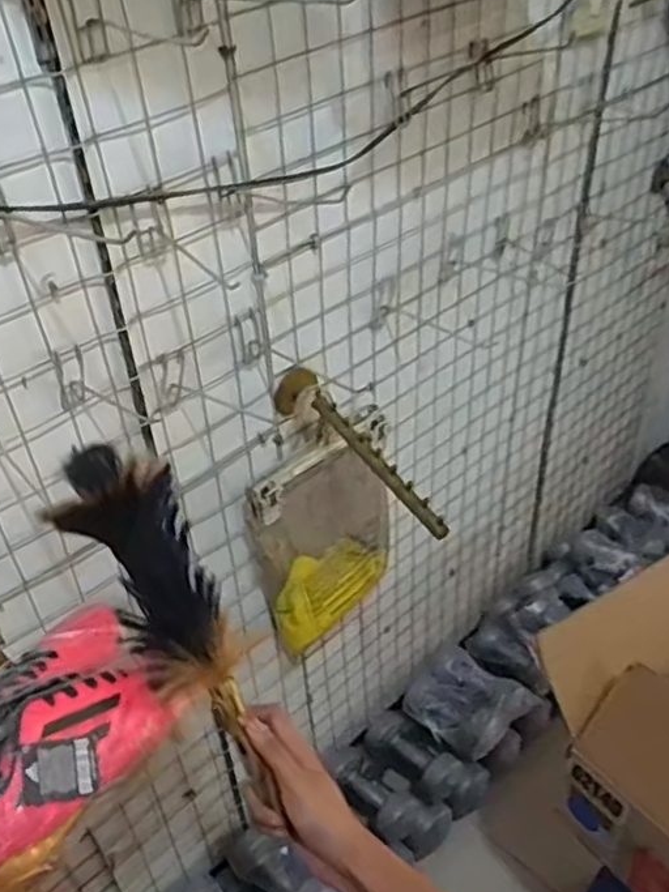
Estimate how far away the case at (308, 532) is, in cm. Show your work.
Endpoints: (300, 437), (300, 658)
Real size: about 32.7 cm
Size in the image = 658 - 437 = 221 px
Focal length: about 770 px
Distance from the camera = focal length * real size / size in the image = 770 * 32.7 / 221 = 113.9 cm
